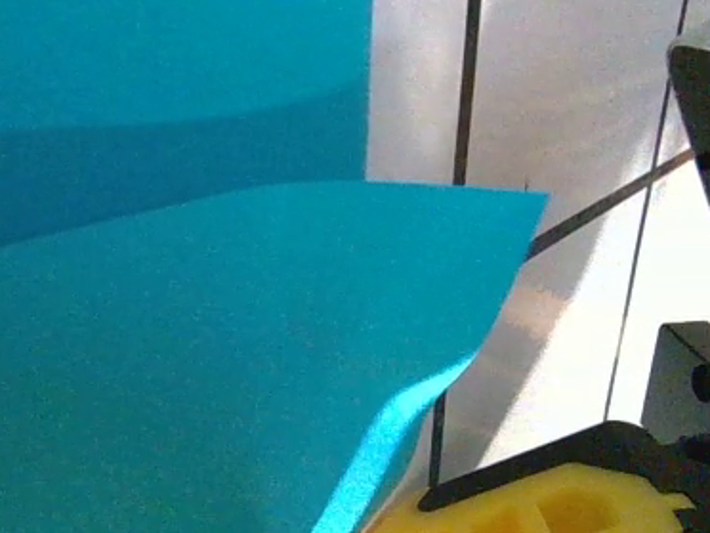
Of point (373, 472) and point (151, 107), which has the smaller depth? Tell me briefly. Comparing how far point (373, 472) and point (151, 107) are from the camera, the nearer is point (151, 107).
Point (8, 69) to point (659, 102), how far? [millimetres] Tell me briefly. The 3D distance between point (8, 69) and point (659, 102) comes to 170 millimetres.
Q: distance between point (531, 470) and point (468, 100)? [millimetres] Tell me briefly. The segment joining point (531, 470) and point (468, 100) has a length of 59 millimetres.
From the camera, how far is point (468, 100)? [millimetres] Tell me briefly. Point (468, 100) is at a depth of 117 millimetres.
Let me know the depth of point (250, 514). [millimetres] Tell me briefly. From the viewpoint of this photo, point (250, 514) is 85 millimetres away.
